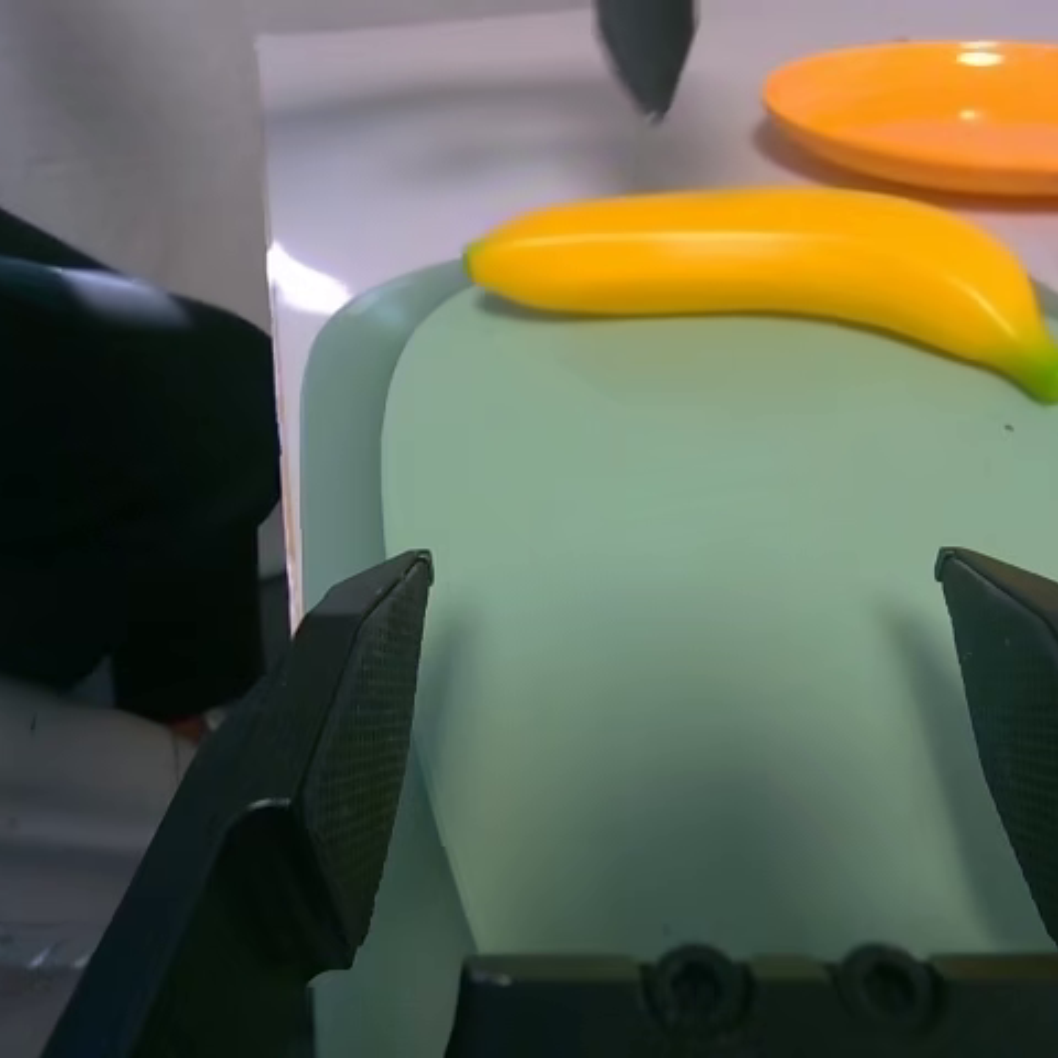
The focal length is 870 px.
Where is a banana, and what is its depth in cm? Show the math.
Position in the image: (882, 263)
Edge pixels: (521, 217), (1039, 312)
Apparent span = √((1039 - 521)² + (312 - 217)²) = 527 px
Actual span ≈ 14.5 cm
Distance = focal length · actual span / apparent span = 870 · 14.5 / 527 = 23.9 cm
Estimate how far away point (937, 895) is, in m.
0.121
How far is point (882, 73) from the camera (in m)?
0.434
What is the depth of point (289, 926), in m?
0.081
